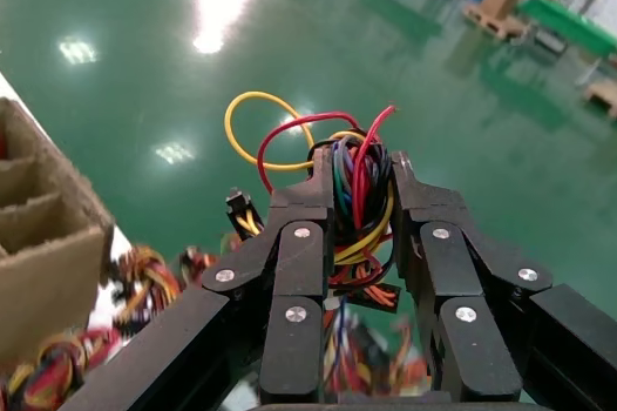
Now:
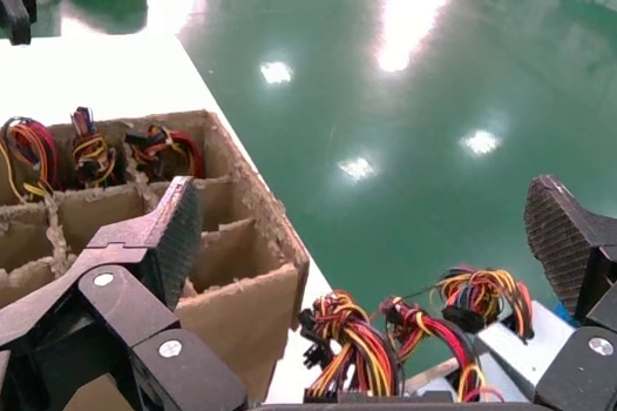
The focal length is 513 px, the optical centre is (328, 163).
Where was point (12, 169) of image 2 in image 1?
out of view
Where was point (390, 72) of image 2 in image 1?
[200, 57]
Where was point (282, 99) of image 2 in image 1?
[85, 81]
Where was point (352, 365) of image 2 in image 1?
[150, 296]
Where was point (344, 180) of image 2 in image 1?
[156, 163]
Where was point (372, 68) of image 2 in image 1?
[183, 52]
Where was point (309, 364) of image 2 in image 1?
[116, 302]
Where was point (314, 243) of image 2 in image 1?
[126, 223]
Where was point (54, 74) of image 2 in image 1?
out of view
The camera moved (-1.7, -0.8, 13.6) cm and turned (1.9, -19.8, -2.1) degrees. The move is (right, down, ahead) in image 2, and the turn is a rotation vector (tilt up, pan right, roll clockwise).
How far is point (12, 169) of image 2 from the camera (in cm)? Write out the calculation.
In image 1: out of view, so can't triangulate
Depth ≈ 51.5 cm
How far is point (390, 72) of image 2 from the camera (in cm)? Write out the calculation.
In image 1: (200, 57)
Lens distortion: small
With the camera's turn undone = (200, 57) rotated by (-1.9, 19.8, 2.1) degrees = (384, 76)
Parallax in x = 384 - 390 = -6 px, too small to triangulate
Depth ≈ 306.9 cm
